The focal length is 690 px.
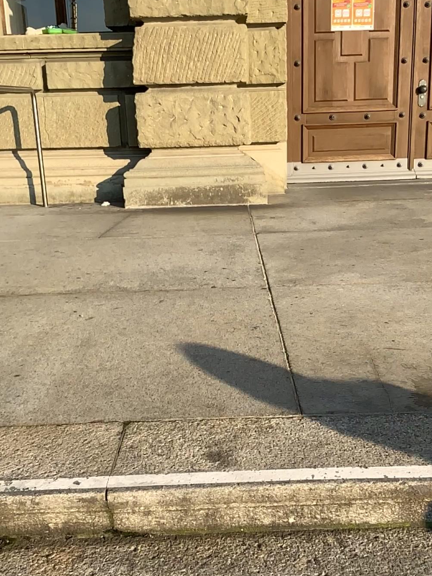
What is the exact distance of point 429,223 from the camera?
439cm

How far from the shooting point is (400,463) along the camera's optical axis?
1577mm

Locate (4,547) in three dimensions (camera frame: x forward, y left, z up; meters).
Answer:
(1.58, 0.48, -0.59)

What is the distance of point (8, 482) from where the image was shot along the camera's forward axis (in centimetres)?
159

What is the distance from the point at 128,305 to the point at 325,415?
1324mm

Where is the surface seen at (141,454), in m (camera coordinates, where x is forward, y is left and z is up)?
(1.69, 0.18, -0.41)

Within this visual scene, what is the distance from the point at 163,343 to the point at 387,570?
4.10ft

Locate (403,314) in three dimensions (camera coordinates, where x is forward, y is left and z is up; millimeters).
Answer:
(2701, -743, -106)

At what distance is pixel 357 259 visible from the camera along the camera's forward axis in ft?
11.9

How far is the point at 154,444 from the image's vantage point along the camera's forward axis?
5.69 feet

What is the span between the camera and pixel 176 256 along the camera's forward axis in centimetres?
383

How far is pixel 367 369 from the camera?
7.15ft

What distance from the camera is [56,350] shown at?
2.46 metres

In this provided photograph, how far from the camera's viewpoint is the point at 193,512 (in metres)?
1.57

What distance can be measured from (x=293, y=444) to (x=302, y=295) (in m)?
1.38

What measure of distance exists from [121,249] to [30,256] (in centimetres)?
51

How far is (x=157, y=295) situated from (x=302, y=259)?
3.10 ft
